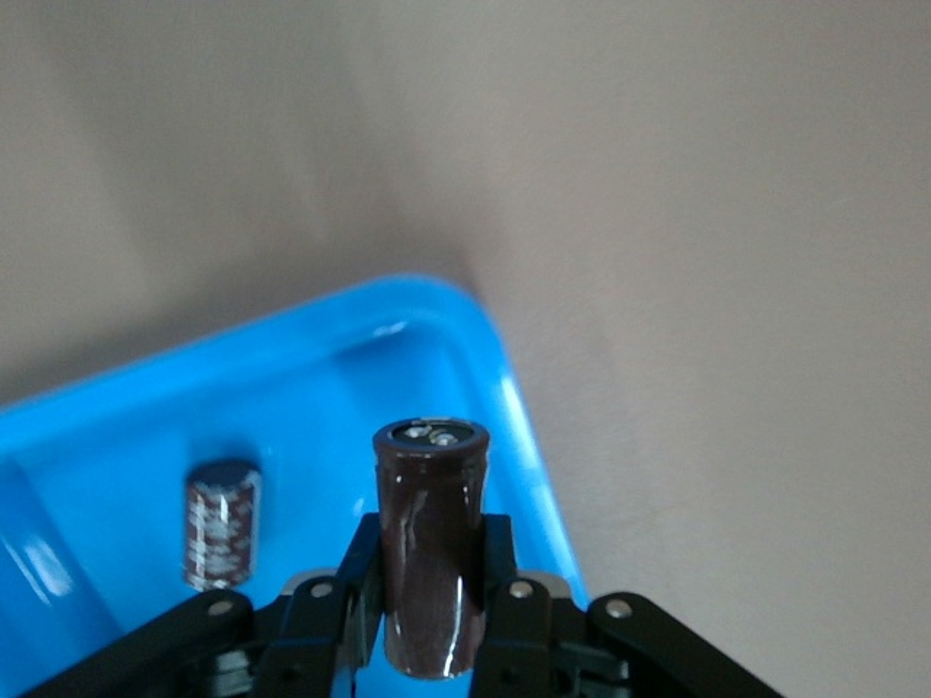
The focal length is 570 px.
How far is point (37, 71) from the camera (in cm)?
19.9
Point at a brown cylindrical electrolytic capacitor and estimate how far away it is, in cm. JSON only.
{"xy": [431, 468], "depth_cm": 13.1}
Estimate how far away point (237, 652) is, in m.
0.105
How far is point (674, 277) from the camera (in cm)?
22.7
